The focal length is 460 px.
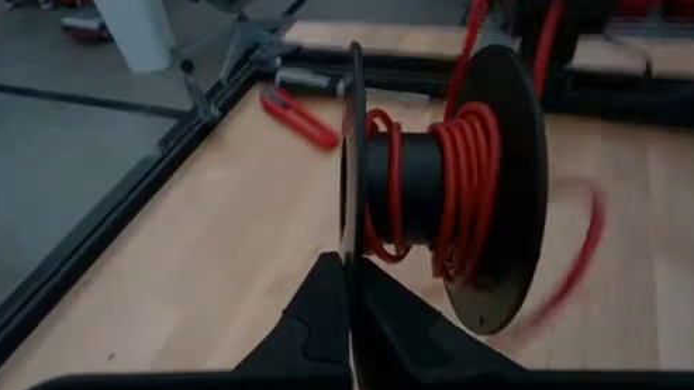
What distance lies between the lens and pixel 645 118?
1.601ft

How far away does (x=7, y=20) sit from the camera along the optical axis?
323.2 centimetres

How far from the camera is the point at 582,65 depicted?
1.782 feet

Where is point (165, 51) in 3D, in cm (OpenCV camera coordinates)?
(-98.8, -78.0, 240.7)

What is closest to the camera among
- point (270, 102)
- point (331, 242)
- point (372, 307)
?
point (372, 307)

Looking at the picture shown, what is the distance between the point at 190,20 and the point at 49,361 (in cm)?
277.4

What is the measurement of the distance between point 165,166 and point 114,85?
2185mm

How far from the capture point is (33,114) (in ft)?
7.304

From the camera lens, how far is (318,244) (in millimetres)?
421

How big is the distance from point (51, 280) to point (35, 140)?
2079mm

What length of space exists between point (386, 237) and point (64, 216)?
188.5 centimetres

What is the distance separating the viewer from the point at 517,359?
33.0 cm

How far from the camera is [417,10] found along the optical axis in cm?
253.2

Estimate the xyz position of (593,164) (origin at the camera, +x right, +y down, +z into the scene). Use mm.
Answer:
(237, -30, 459)

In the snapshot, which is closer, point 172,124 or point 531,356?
point 531,356

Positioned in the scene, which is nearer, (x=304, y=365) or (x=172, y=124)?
(x=304, y=365)

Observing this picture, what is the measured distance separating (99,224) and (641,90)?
0.582 m

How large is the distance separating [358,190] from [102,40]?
3.257 meters

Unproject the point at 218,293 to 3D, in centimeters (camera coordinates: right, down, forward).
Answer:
(-11.3, 8.7, 39.2)

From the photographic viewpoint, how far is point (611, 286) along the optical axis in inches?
14.34

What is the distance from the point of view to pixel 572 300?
1.176 feet

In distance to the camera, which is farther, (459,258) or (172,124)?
(172,124)

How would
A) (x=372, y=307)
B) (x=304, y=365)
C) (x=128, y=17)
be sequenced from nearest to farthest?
(x=304, y=365) → (x=372, y=307) → (x=128, y=17)
